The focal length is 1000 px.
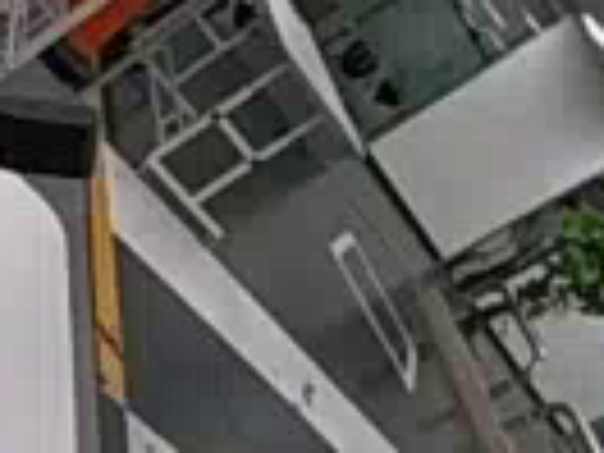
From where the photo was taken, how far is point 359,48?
7.530 metres

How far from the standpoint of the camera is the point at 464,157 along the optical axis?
7.810 m

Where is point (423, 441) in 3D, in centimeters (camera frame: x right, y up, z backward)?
(67.1, -122.2, -563.2)

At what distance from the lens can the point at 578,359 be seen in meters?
8.398

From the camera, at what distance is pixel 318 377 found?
14.316 feet

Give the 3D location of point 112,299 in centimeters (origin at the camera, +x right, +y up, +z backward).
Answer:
(-56.1, -21.6, -287.2)

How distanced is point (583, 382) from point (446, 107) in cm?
262.3

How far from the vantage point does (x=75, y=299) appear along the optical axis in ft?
8.760

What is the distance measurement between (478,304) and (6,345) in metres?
7.484

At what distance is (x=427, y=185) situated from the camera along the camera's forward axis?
782.5 cm

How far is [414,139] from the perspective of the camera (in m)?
7.729

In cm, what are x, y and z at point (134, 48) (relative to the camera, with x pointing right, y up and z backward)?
(-65.7, 68.6, -388.5)

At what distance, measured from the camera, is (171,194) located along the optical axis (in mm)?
3939

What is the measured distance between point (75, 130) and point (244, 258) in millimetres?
3949

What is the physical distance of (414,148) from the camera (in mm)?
7747
